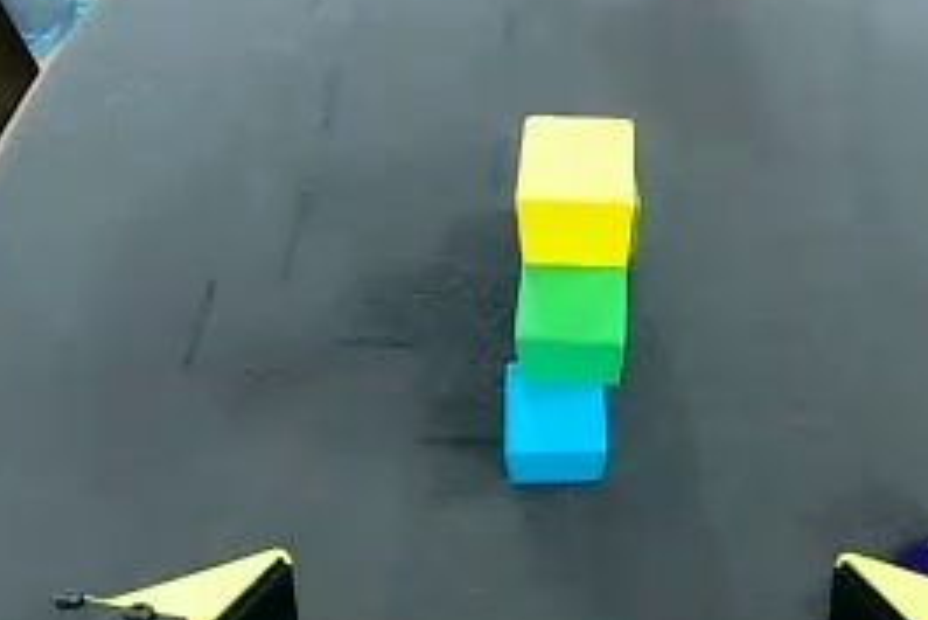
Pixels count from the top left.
Not the length, the width: how wide is the green cube at <569, 306>?
Answer: around 3.0 cm
What does the yellow cube at <576, 159> measure across?
Answer: around 3.1 cm
Range to the green cube at <569, 306>?
Answer: around 20.5 cm
